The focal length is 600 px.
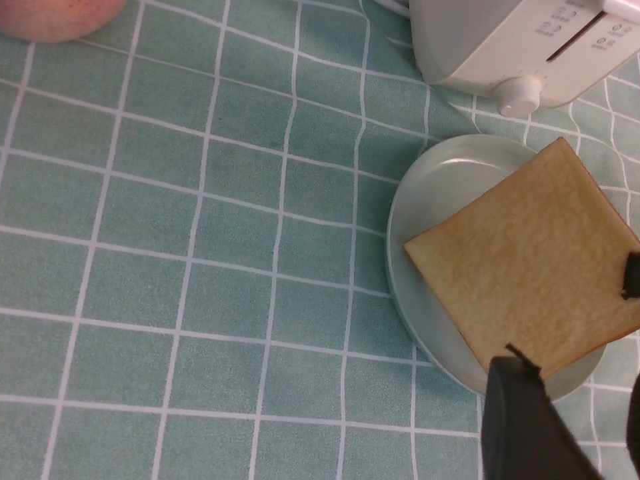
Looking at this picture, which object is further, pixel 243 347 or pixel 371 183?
pixel 371 183

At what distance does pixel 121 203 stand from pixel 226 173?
62 mm

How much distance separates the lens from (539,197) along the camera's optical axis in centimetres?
32.6

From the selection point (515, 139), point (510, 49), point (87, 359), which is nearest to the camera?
point (87, 359)

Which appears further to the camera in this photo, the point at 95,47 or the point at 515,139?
the point at 515,139

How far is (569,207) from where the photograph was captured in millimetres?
319

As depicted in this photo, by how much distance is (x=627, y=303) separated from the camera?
0.309m

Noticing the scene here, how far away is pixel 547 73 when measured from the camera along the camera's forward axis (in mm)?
386

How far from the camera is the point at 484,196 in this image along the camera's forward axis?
0.341m

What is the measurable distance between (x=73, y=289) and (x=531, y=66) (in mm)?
296

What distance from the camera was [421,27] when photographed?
40.8 centimetres

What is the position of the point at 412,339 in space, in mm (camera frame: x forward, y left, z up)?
(376, -58, -63)

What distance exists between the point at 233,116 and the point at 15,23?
0.390 feet

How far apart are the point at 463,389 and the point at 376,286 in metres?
0.090

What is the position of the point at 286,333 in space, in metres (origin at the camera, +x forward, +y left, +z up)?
(0.344, 0.019, -0.053)

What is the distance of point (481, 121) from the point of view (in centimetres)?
43.4

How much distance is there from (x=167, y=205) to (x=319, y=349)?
118mm

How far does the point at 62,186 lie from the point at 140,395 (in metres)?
0.112

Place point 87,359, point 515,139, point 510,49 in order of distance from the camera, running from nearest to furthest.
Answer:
point 87,359 → point 510,49 → point 515,139

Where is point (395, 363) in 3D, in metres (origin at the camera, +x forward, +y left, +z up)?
(0.366, -0.046, -0.076)

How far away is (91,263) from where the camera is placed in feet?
1.016

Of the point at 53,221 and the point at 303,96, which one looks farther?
the point at 303,96

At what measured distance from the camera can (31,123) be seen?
1.038 ft
